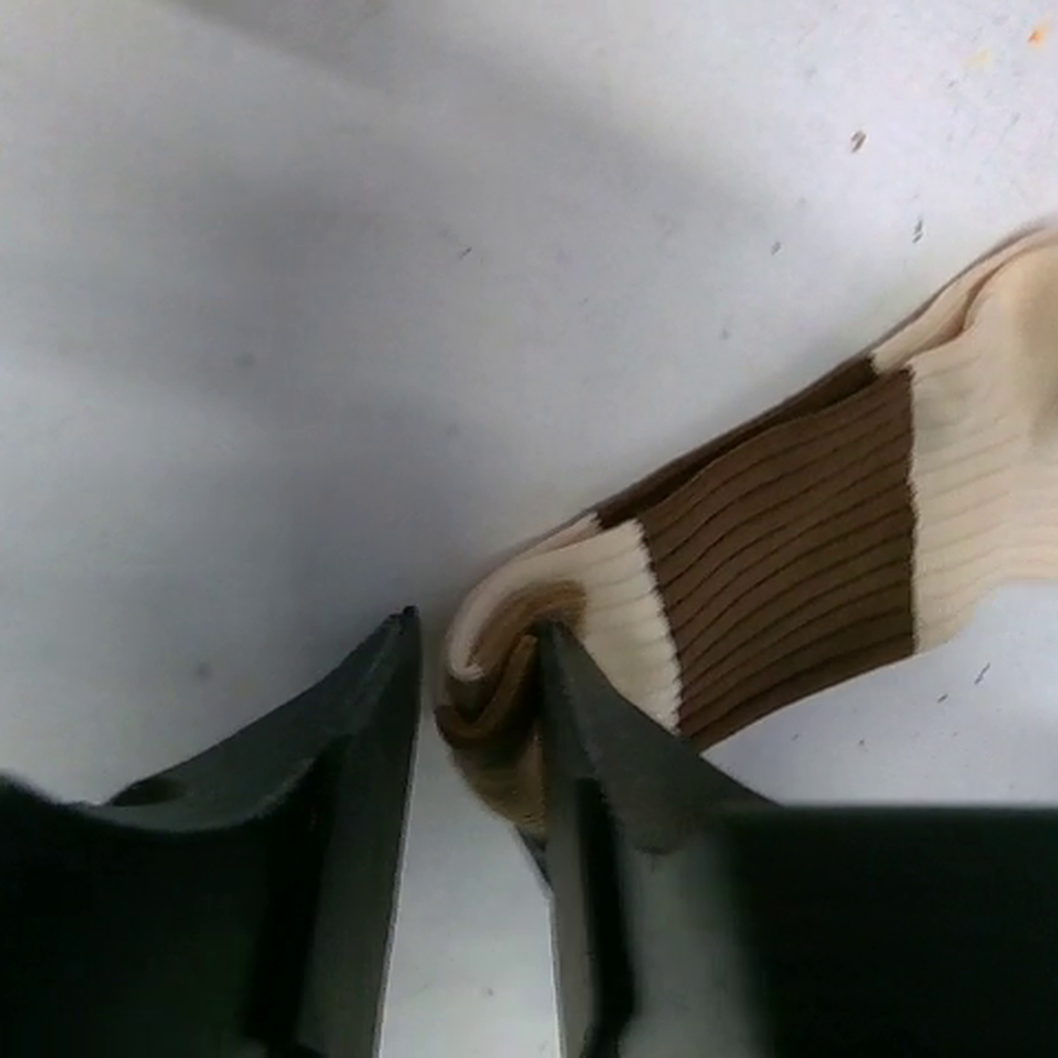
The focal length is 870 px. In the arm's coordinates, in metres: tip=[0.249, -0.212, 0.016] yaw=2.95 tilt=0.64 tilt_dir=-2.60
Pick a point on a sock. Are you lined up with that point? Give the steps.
Sock: at (1028, 435)
Spot straight below the gripper: (477, 636)
Offset right in the picture ~ 0.132 m
Offset up in the picture ~ 0.018 m
Picture right, in the arm's axes = (cos(yaw), sin(yaw)) = (cos(2.95), sin(2.95)) = (-0.982, 0.190)
Picture up, in the arm's axes = (-sin(yaw), cos(yaw)) = (-0.190, -0.982)
Move = offset right * picture right + offset up * picture up = 0.132 * (-0.982, 0.190) + 0.018 * (-0.190, -0.982) = (-0.133, 0.007) m
New position = tip + move = (0.249, -0.212) + (-0.133, 0.007) = (0.116, -0.205) m
Distance to move = sqrt((-0.133)**2 + 0.007**2) = 0.133 m
Lined up (within 0.02 m)? 0.133 >= 0.02, so no
